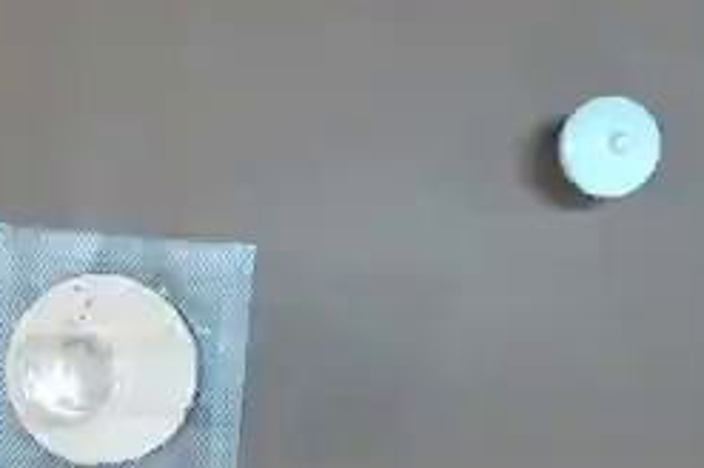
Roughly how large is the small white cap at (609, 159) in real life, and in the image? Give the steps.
Actual size ≈ 5.3 cm
Edges: (609, 95), (609, 198)
Size in pixels = 198 - 95 = 103 px
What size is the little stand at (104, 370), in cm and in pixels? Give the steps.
Actual size ≈ 8.4 cm
Edges: (4, 370), (198, 370)
Size in pixels = 198 - 4 = 194 px
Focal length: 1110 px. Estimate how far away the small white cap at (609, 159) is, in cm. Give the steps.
Distance from the camera = focal length · actual size / size in pixels = 1110 · 5.3 / 103 = 57.1 cm
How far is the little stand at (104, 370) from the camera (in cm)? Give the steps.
Distance from the camera = focal length · actual size / size in pixels = 1110 · 8.4 / 194 = 48.1 cm
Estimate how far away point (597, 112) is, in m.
0.567
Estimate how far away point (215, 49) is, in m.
0.599
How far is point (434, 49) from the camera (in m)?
0.595
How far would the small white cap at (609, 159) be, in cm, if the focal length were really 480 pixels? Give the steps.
Distance from the camera = focal length · actual size / size in pixels = 480 · 5.3 / 103 = 24.7 cm
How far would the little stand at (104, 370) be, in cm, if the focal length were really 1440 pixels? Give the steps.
Distance from the camera = focal length · actual size / size in pixels = 1440 · 8.4 / 194 = 62.4 cm
